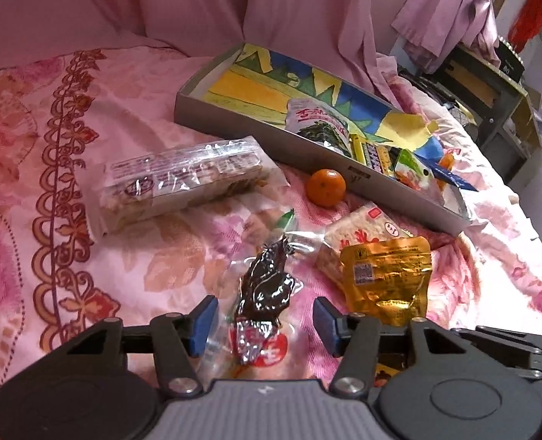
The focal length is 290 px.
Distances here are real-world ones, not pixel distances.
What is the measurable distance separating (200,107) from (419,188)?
0.249m

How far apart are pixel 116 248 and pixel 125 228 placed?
0.053 ft

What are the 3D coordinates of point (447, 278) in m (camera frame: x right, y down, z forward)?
(0.184, 0.058, 0.250)

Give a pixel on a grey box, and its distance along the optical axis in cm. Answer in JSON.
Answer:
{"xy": [265, 130], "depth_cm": 24.2}

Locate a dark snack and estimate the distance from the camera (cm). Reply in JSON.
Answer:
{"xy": [265, 290], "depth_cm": 14.7}

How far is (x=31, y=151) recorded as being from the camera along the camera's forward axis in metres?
0.163

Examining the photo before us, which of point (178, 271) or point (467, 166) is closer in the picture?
point (178, 271)

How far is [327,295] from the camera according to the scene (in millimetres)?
188

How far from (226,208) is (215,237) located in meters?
0.026

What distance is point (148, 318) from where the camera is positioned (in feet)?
0.447

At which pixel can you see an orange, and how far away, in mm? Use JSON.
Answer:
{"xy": [326, 188], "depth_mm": 240}

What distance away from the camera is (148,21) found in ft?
1.216

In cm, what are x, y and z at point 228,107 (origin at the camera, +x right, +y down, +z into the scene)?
(-4.7, -12.9, 30.3)

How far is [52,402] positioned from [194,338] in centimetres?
5.7

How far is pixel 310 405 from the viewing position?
0.173 feet

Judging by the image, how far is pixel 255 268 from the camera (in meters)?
0.155

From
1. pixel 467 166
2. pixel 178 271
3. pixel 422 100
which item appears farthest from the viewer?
pixel 422 100

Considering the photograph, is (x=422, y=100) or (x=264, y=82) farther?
(x=422, y=100)

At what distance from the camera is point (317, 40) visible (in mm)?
540

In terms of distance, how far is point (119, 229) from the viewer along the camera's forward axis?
15.9 cm
